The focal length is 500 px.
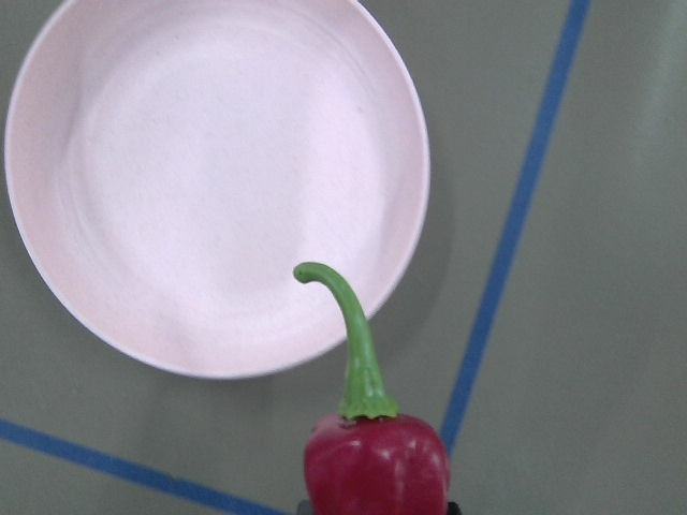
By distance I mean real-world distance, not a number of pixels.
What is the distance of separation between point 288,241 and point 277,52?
0.322ft

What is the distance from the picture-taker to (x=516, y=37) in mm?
259

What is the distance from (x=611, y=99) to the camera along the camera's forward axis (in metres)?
0.260

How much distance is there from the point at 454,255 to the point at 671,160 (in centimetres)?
12.5

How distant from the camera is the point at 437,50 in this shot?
259 millimetres

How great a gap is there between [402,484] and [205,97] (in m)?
0.214

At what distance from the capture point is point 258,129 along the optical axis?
0.850 ft

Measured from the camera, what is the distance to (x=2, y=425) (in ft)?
0.863

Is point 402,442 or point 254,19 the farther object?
point 254,19

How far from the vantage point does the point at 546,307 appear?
262 millimetres

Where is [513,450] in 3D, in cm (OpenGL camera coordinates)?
(9.0, -10.1, -26.3)

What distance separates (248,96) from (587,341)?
0.220 metres

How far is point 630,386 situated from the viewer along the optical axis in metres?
0.264

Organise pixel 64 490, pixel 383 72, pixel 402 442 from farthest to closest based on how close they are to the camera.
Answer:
1. pixel 64 490
2. pixel 383 72
3. pixel 402 442

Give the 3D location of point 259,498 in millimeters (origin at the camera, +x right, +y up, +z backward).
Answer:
(-45, -128, -266)

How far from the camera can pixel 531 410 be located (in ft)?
0.864

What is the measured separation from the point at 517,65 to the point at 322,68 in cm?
10.2

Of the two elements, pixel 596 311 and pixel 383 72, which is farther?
pixel 596 311

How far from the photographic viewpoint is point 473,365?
0.262 metres

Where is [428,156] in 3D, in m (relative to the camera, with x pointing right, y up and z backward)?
(0.041, 0.050, -0.242)

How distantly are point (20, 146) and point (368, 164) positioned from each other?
17.1 centimetres

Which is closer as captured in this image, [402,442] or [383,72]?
[402,442]

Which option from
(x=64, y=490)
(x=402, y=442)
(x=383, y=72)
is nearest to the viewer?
(x=402, y=442)
